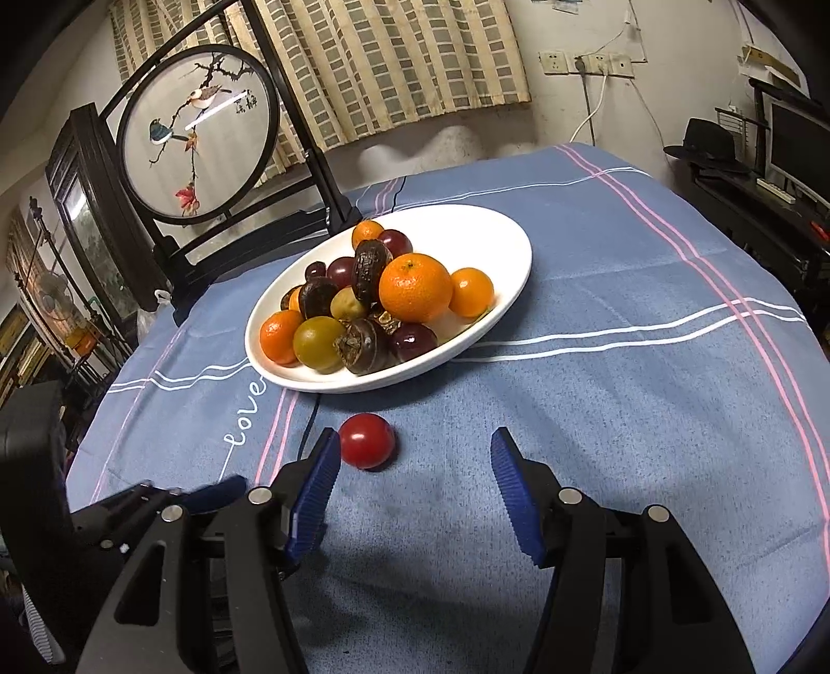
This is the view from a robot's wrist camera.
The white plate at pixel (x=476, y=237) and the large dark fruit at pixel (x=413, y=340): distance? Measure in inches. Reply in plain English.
Somewhere around 6 inches.
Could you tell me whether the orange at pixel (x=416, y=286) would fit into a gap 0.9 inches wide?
no
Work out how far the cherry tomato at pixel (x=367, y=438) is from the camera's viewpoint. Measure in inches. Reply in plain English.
6 inches or so.
